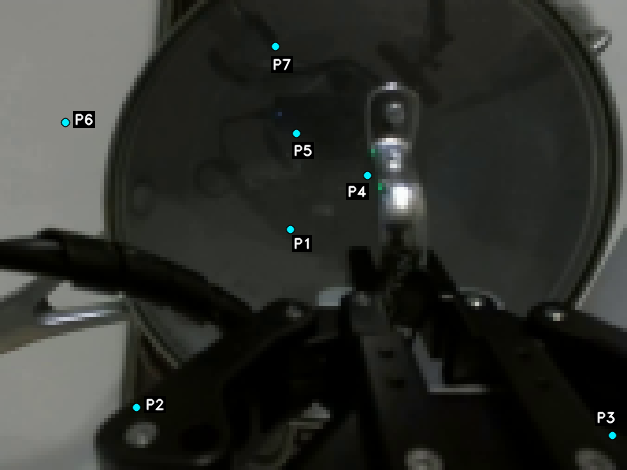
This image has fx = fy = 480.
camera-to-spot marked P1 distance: 213 mm.
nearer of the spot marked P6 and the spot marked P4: The spot marked P4.
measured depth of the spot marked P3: 74 mm.
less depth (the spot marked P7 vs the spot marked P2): The spot marked P2.
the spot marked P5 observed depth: 199 mm.
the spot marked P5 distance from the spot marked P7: 34 mm.
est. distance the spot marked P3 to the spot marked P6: 263 mm.
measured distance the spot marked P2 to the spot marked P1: 133 mm.
